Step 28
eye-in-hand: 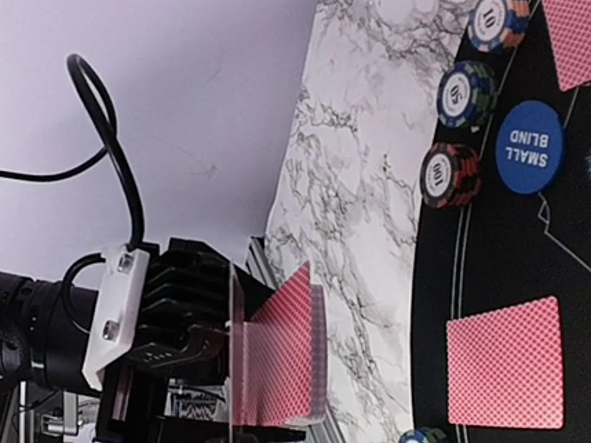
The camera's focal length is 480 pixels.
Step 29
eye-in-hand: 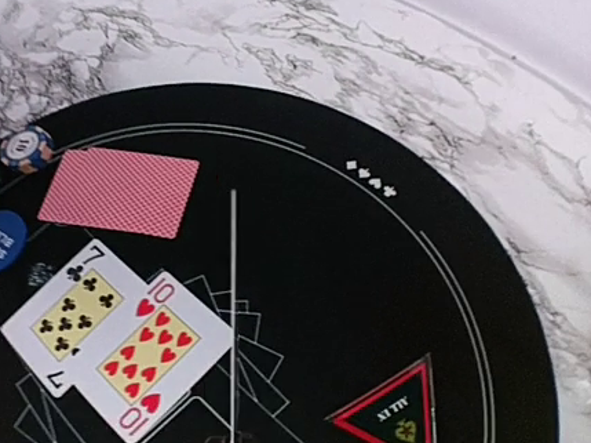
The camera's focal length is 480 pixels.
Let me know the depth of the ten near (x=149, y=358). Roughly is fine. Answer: 253 mm
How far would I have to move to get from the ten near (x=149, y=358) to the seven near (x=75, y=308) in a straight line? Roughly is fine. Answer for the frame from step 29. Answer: 58 mm
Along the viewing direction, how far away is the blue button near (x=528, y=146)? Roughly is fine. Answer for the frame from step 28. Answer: 228 mm
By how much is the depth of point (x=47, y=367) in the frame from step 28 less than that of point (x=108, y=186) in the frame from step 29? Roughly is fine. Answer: 113 mm
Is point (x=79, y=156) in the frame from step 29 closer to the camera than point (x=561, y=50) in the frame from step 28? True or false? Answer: False
